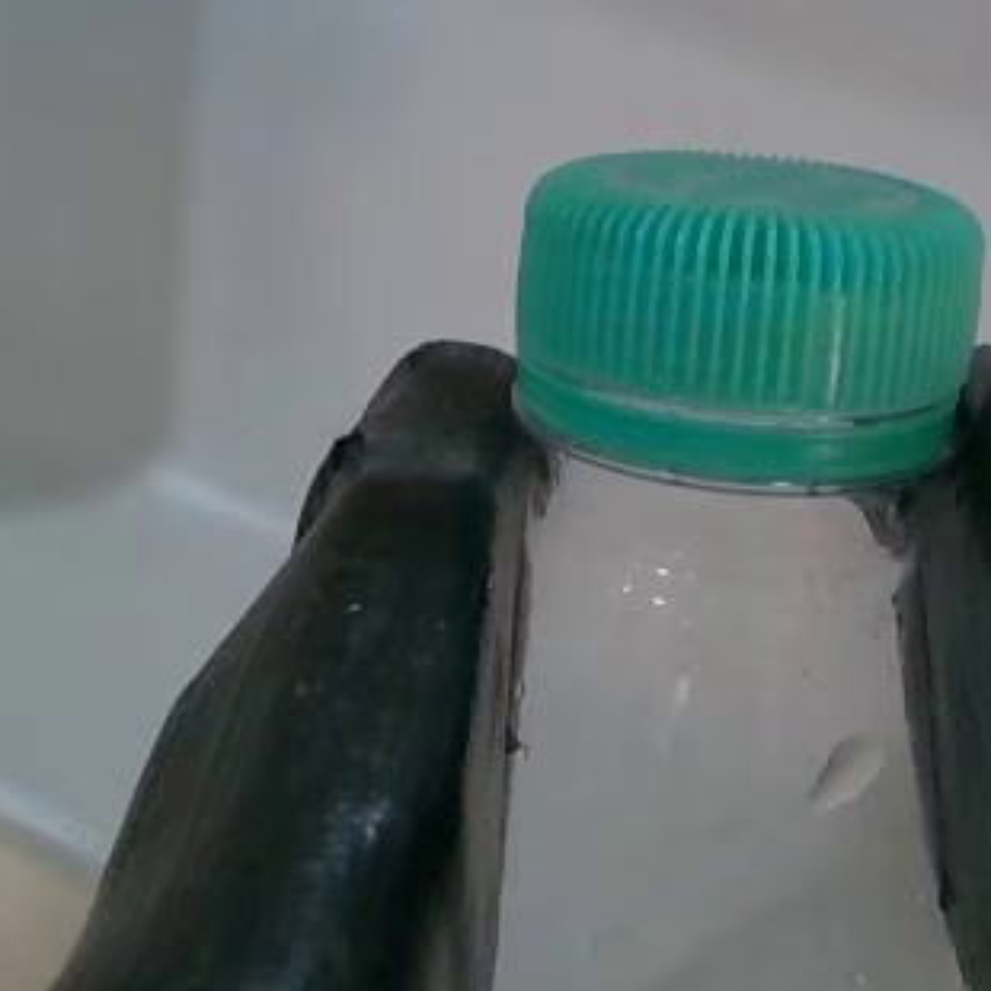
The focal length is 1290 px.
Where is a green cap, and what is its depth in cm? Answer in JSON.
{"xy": [736, 318], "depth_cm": 7.5}
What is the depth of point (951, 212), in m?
0.083
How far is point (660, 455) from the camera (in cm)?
7.9
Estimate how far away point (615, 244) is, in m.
0.077
